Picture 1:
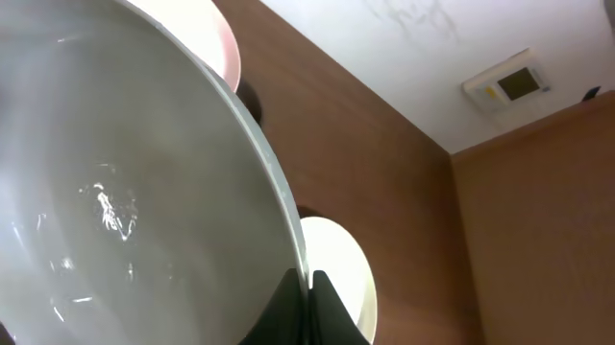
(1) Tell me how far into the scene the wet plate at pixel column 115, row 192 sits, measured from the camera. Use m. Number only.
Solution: 0.12
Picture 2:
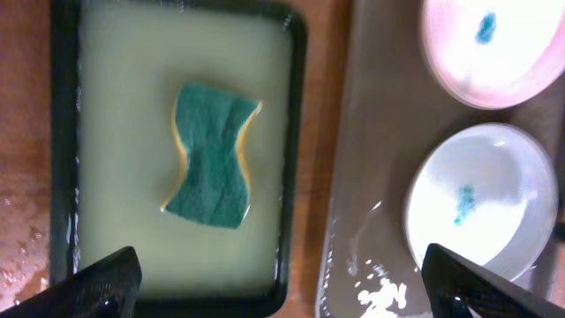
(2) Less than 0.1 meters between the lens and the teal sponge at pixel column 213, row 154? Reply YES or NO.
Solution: NO.
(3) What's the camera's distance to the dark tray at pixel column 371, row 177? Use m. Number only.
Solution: 0.31
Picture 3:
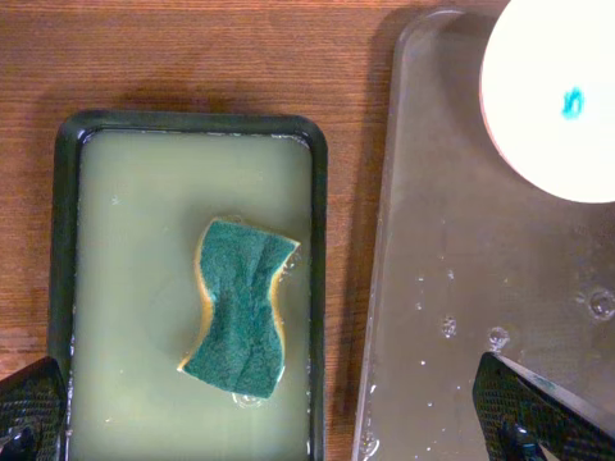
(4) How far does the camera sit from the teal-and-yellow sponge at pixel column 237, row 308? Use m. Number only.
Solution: 0.30
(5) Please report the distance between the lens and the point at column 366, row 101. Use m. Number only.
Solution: 0.35
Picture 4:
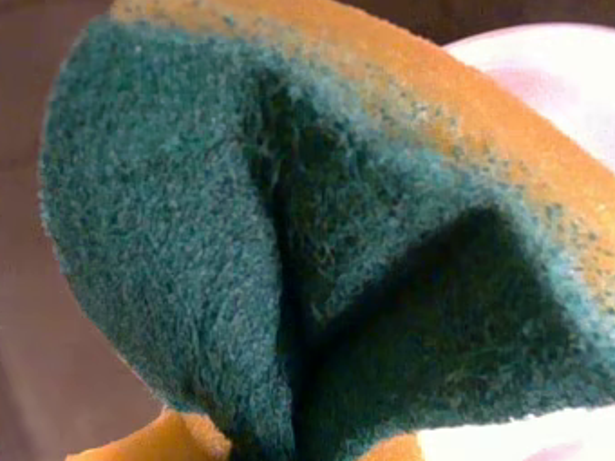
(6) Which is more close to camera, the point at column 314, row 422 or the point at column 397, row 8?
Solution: point at column 314, row 422
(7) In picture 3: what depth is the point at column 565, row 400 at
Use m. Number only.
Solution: 0.07
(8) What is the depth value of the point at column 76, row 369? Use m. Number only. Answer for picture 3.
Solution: 0.29
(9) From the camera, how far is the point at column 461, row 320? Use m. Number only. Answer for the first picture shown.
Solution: 0.60
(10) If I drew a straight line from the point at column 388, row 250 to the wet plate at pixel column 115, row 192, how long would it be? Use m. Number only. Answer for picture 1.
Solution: 0.46
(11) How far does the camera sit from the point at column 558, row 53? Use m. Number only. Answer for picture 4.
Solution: 0.17
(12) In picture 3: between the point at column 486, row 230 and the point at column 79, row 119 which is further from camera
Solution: point at column 486, row 230
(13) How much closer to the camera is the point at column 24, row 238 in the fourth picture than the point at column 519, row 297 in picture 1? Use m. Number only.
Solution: 0.46
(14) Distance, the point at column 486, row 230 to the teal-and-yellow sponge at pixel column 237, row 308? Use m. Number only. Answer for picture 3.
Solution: 0.21
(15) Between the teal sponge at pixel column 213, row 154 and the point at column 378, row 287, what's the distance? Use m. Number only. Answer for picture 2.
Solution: 0.23
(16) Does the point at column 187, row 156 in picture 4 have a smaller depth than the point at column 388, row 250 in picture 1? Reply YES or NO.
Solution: YES.
